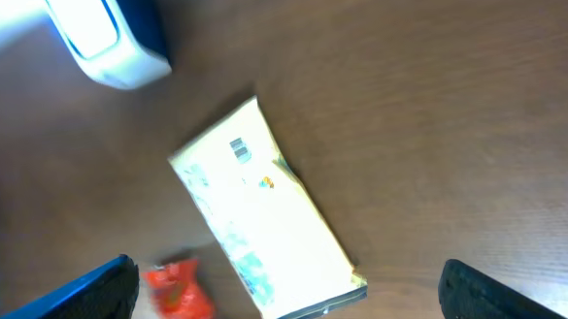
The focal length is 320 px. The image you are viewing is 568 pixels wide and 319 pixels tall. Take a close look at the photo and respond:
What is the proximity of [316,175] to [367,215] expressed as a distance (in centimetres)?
6.5

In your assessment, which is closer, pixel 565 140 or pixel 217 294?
pixel 565 140

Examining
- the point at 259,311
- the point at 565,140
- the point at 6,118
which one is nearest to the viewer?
the point at 565,140

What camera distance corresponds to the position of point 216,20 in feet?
1.169

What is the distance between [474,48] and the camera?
0.256 m

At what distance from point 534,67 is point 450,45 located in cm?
6.4

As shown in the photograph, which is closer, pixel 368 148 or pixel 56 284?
pixel 368 148

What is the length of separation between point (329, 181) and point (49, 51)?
18.94 inches

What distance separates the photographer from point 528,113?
24.5cm

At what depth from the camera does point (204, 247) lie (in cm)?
39.5

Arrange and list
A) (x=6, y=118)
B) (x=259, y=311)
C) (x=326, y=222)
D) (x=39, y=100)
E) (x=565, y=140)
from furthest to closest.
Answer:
(x=6, y=118) > (x=39, y=100) > (x=259, y=311) > (x=326, y=222) > (x=565, y=140)

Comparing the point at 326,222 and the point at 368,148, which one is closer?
the point at 368,148

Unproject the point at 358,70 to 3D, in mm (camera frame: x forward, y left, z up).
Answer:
(297, -71, 85)

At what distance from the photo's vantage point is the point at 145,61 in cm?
34.9

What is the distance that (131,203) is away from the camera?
17.40 inches

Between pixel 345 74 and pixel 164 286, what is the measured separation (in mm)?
333

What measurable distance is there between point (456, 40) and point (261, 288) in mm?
305

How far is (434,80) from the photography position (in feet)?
0.889

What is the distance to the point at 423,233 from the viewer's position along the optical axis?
11.27 inches

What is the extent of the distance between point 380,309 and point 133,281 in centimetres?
28.1

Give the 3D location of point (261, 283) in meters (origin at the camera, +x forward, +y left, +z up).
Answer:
(0.340, 0.024, -0.134)

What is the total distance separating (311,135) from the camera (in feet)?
1.060

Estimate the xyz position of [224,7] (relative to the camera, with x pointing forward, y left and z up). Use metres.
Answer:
(0.350, 0.066, 0.170)
